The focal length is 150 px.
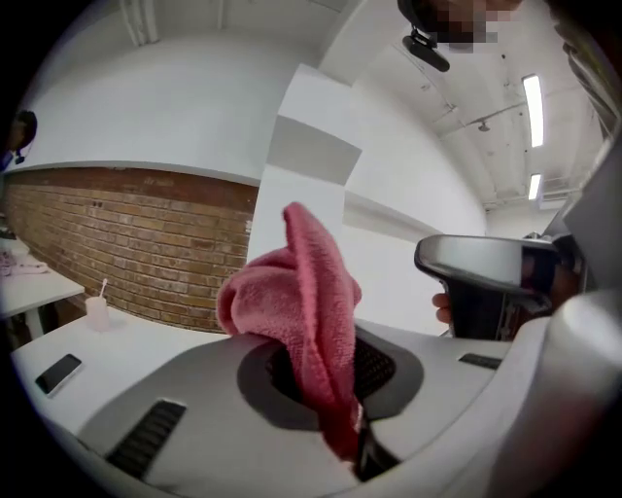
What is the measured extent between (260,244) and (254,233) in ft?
0.165

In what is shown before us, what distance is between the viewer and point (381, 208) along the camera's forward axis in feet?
3.100

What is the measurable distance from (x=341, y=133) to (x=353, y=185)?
29.1 cm

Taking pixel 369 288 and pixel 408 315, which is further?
pixel 408 315

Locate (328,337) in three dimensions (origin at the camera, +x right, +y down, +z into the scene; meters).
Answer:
(0.003, 0.049, 0.069)

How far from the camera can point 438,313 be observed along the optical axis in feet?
0.333

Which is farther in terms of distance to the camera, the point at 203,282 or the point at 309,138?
the point at 203,282

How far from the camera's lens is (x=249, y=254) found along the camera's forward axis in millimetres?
537

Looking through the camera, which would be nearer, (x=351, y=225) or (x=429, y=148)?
(x=351, y=225)

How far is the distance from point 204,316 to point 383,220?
1.313m

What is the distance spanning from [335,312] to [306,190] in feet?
2.090

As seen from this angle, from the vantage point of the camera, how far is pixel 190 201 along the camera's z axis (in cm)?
58.0

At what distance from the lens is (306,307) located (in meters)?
0.071

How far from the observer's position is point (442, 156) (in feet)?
4.894

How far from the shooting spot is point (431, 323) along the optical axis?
1.423m

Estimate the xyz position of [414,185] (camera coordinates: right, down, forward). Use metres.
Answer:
(0.774, -0.492, 1.058)

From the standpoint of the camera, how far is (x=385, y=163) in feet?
2.989

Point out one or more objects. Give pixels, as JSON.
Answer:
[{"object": "pink cloth", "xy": [301, 302]}]
